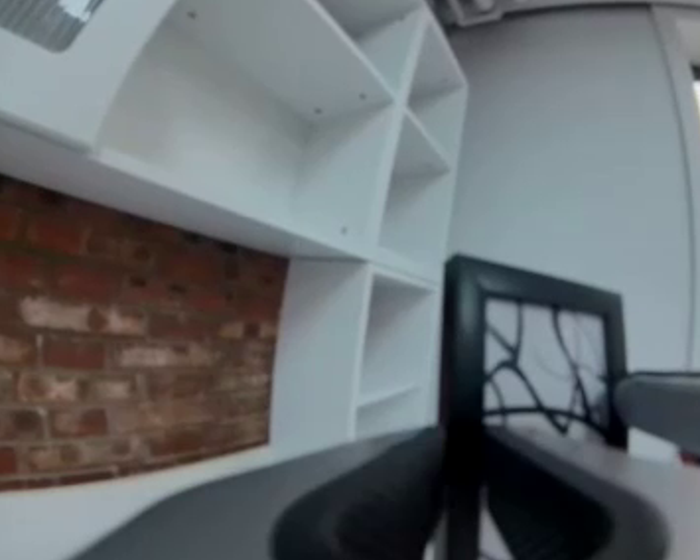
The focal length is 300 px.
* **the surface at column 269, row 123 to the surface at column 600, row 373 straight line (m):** 0.696
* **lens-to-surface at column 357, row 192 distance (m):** 0.549
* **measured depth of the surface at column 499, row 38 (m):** 1.109
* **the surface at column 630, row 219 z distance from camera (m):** 0.675
